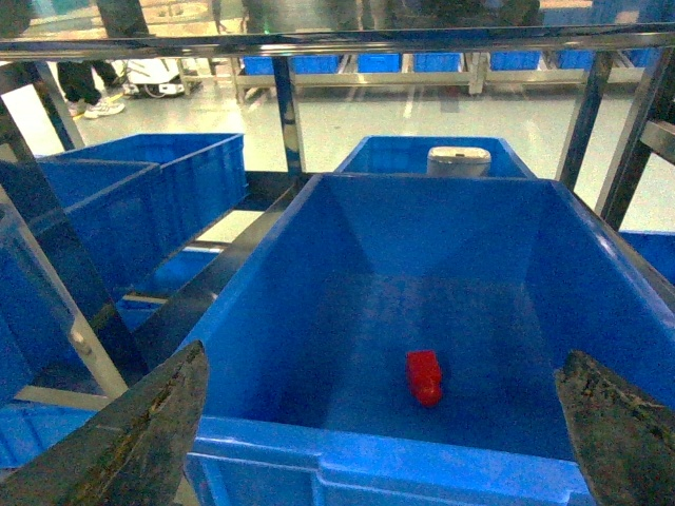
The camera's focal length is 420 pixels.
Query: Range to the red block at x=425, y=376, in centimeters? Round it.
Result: 45 centimeters
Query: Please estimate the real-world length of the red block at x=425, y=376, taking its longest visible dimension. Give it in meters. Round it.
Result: 0.06 meters
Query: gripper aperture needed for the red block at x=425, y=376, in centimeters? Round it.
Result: 4 centimeters
